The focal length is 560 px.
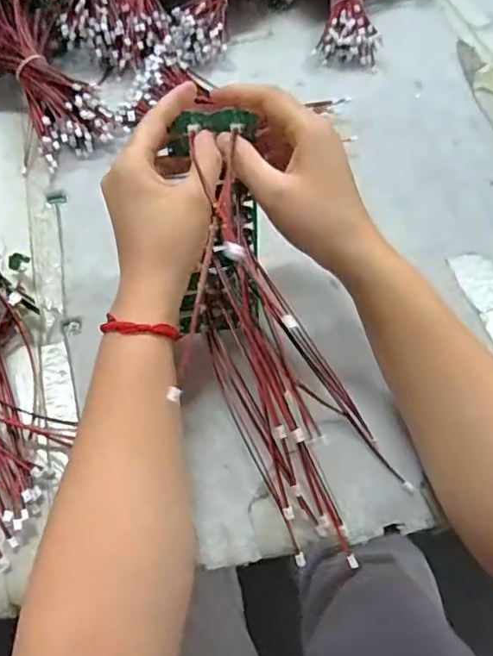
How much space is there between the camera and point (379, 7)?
0.697 metres

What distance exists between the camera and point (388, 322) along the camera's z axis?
1.210ft

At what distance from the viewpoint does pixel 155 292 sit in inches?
13.70

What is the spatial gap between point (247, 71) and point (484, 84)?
259mm

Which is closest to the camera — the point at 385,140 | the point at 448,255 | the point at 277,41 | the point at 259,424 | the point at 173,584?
the point at 173,584

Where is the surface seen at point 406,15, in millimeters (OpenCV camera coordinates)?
(191, -379, 683)

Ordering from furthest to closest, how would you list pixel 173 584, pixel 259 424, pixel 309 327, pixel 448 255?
1. pixel 448 255
2. pixel 309 327
3. pixel 259 424
4. pixel 173 584

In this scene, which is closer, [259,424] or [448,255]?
[259,424]

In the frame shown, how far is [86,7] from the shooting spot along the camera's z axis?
1.811 ft

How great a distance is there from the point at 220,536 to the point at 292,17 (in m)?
0.584

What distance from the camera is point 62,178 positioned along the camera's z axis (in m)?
0.515

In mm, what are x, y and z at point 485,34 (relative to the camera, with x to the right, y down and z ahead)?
(281, -348, 679)

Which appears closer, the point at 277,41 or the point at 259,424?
the point at 259,424

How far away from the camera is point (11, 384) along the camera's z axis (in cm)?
39.7

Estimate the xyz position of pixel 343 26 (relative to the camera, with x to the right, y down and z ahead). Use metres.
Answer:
(0.105, -0.332, 0.614)

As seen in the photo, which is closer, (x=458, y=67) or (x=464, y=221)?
(x=464, y=221)

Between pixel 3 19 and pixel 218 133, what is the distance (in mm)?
315

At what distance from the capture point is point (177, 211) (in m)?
0.347

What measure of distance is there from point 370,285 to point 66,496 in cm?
22.4

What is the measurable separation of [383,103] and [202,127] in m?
0.297

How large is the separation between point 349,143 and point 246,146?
22.9cm

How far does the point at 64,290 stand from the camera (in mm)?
455

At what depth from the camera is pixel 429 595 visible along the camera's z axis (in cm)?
72.1
